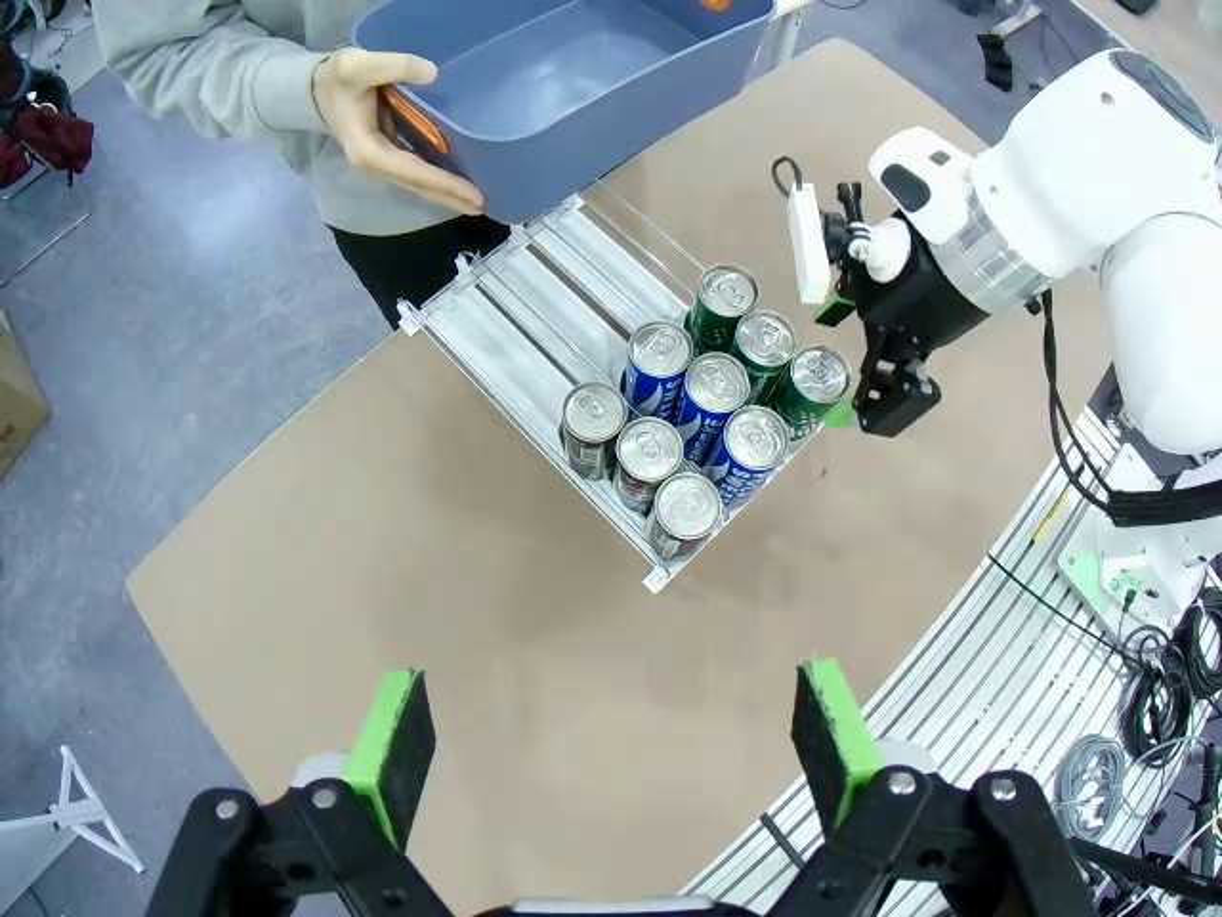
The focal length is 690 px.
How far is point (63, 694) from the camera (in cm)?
133.4
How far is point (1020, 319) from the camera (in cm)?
72.3
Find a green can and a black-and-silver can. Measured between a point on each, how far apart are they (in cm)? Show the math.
Green can: at (816, 381), depth ~ 53.3 cm
Black-and-silver can: at (596, 409), depth ~ 53.9 cm
Offset in the image plane ~ 17.7 cm
Depth offset = 53.9 - 53.3 = 0.6 cm
Total distance = sqrt(offset in the image plane**2 + depth offset**2) = sqrt(17.7**2 + 0.6**2) = 17.7 cm
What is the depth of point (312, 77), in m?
0.405
